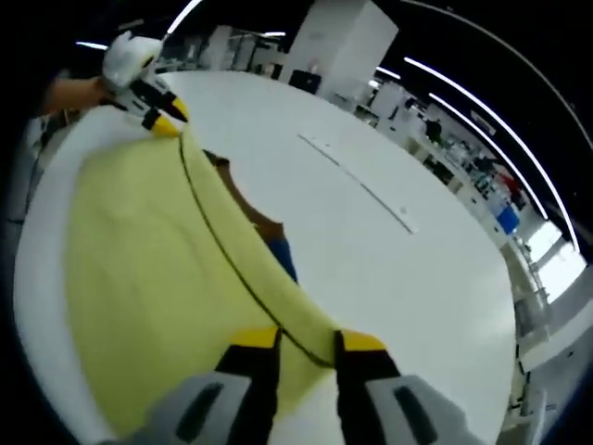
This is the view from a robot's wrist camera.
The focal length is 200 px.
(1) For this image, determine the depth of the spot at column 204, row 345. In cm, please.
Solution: Approx. 9.4 cm
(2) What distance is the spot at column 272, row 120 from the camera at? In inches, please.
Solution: Approx. 15.2 in
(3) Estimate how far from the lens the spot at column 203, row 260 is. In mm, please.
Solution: Approx. 126 mm
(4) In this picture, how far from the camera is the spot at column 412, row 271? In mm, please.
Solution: Approx. 218 mm
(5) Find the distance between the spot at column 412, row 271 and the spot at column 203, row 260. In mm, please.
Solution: Approx. 230 mm
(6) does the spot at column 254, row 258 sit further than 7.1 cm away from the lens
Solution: Yes
